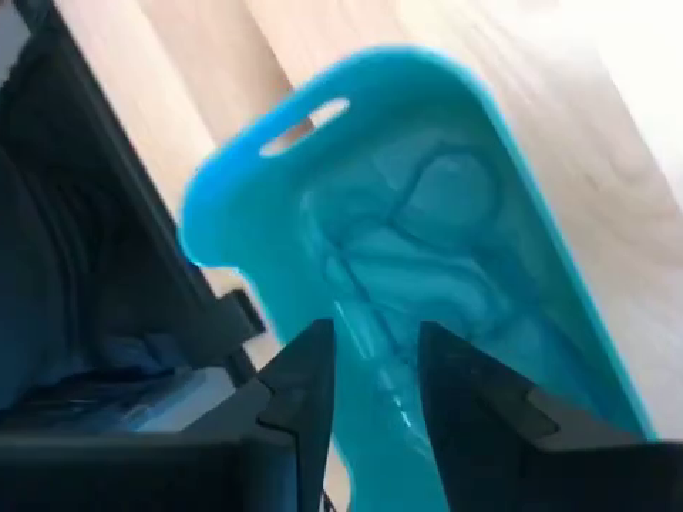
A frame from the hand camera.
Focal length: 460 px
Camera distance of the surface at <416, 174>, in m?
0.169
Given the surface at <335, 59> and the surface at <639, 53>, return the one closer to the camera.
surface at <639, 53>
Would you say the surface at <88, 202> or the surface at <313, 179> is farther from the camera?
surface at <88, 202>
